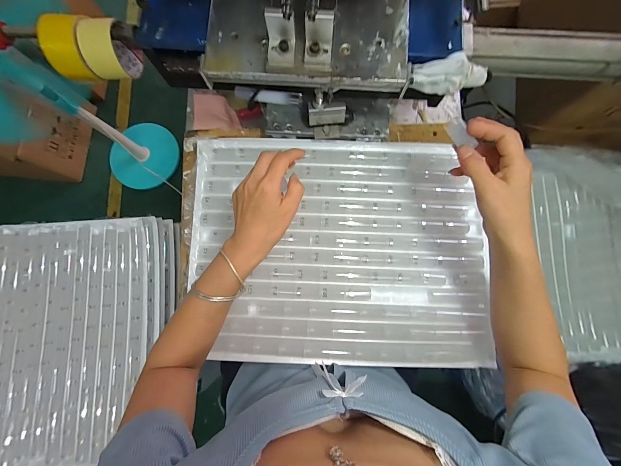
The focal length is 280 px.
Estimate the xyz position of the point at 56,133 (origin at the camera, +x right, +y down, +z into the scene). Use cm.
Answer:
(-92.2, -35.9, 100.6)

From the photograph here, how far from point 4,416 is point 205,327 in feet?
1.73

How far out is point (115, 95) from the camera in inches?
47.23

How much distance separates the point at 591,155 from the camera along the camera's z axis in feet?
2.21

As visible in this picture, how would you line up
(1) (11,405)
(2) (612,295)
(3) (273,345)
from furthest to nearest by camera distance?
(2) (612,295)
(1) (11,405)
(3) (273,345)

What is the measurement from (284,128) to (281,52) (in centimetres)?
13.1

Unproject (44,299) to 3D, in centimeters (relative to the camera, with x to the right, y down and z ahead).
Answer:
(-52.0, 13.0, 54.2)

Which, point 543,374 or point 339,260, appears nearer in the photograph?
point 543,374

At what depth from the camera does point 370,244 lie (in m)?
0.42

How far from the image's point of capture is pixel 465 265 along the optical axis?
42.2 cm

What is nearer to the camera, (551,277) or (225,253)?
(225,253)

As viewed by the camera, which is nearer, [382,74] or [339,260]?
[382,74]

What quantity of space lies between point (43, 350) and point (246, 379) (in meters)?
0.41

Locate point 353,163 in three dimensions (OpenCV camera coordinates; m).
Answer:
(0.069, -0.111, 0.446)

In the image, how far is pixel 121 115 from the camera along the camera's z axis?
1.16 m

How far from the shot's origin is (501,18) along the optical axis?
0.93 metres

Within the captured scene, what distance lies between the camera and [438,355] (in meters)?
0.41

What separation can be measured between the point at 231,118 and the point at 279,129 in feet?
0.52

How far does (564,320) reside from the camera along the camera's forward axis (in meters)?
0.66

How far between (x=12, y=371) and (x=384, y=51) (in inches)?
32.55

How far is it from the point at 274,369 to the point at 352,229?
0.24 m

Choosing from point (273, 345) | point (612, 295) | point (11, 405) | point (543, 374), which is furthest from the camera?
point (612, 295)

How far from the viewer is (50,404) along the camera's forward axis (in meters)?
0.51
